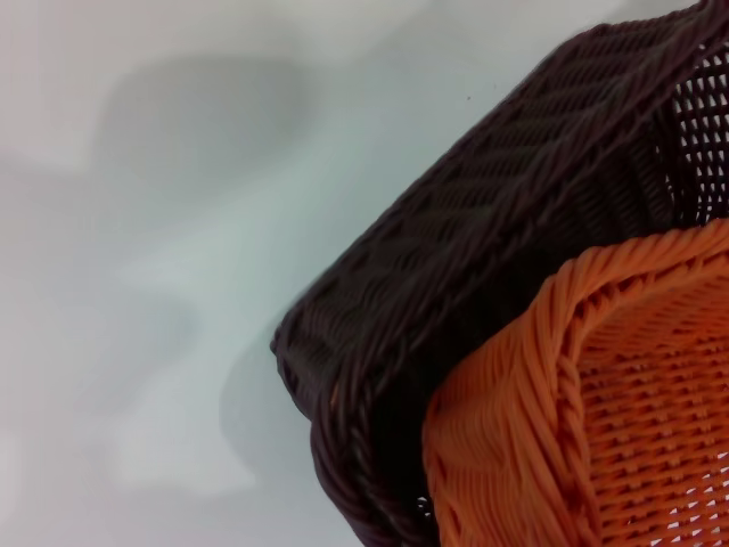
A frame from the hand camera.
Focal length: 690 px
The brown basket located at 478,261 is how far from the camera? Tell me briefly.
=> 21.0 cm from the camera.
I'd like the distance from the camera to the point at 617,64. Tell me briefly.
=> 27.2 cm.
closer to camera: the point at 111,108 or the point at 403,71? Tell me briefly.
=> Looks like the point at 111,108.
